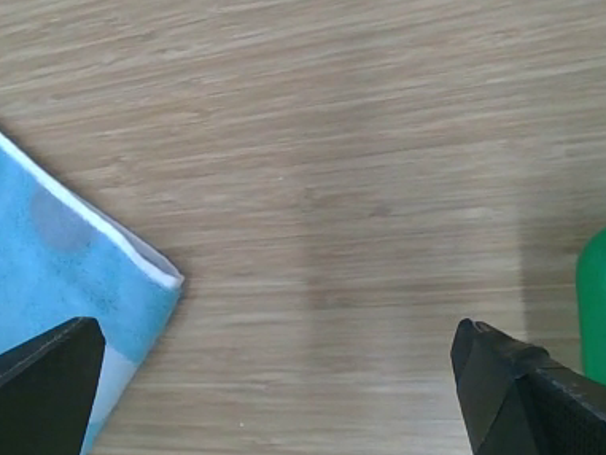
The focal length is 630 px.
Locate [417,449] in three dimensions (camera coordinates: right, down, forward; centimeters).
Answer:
(5.1, 9.9, 27.3)

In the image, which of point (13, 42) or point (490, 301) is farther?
point (13, 42)

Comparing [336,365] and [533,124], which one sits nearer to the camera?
[533,124]

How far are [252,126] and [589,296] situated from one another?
172 mm

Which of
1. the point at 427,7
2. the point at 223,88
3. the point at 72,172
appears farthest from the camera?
the point at 72,172

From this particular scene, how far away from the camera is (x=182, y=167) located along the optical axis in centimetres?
31.5

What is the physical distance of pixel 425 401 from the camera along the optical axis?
272mm

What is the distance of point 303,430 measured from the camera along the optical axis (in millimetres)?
289

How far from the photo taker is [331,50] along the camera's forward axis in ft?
0.962

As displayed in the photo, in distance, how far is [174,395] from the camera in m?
0.311

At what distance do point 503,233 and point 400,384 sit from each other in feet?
0.262

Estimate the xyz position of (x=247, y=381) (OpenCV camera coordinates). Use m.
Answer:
(-0.027, 0.075, 0.299)

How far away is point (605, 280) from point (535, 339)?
2.71 inches

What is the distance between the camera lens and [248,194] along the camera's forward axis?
0.994 ft

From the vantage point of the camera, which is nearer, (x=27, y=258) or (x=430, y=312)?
(x=430, y=312)

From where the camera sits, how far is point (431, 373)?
0.272m

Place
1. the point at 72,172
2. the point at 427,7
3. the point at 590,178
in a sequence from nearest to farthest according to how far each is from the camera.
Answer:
the point at 590,178 < the point at 427,7 < the point at 72,172

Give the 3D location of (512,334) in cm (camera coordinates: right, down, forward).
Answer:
(8.9, 4.6, 26.3)

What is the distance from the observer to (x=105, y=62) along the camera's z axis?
0.332m

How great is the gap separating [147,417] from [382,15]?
0.228m

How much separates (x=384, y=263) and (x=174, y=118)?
0.425 feet

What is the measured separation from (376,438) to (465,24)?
0.611ft

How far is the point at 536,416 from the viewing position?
10.4 centimetres
